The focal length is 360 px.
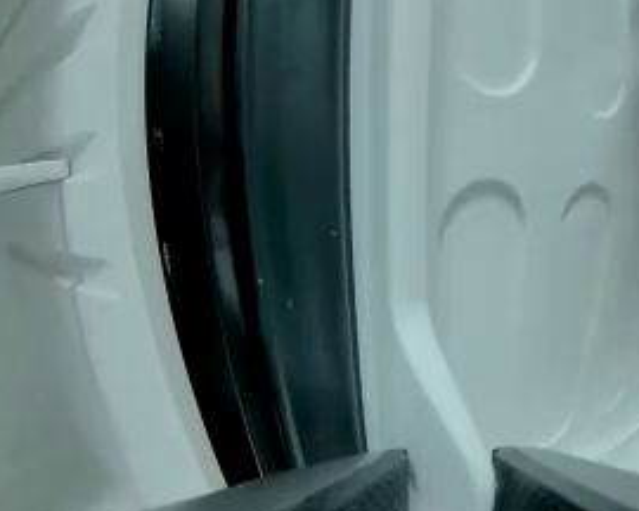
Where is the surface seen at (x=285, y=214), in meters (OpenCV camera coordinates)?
(-0.008, -0.010, 0.087)

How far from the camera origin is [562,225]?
0.125 meters

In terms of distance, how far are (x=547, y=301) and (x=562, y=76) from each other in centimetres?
9.7

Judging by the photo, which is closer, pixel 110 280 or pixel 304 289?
pixel 304 289

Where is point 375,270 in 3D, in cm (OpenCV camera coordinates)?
(1.4, 0.4, 9.3)

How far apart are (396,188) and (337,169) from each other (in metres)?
0.015

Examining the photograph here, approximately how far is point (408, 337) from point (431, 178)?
50 mm

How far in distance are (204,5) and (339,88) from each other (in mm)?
49

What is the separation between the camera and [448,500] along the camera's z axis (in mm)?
91

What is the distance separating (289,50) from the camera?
7.5 cm

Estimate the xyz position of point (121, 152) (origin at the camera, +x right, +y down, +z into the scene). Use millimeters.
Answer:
(-60, -30, 106)

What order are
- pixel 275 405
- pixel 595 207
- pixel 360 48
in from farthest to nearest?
pixel 595 207
pixel 275 405
pixel 360 48

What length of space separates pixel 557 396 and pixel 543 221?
4.04 inches

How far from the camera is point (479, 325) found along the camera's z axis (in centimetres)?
12.6

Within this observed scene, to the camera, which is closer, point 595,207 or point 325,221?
point 325,221

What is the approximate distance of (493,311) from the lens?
0.126 m

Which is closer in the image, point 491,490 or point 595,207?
point 491,490

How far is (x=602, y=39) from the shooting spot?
107 millimetres

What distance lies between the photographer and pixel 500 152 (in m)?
0.110

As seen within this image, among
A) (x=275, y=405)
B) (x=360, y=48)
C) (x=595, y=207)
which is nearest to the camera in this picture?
(x=360, y=48)

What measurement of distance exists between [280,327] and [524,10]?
0.437ft

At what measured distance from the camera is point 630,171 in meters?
0.127

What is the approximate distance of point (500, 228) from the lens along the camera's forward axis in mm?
117
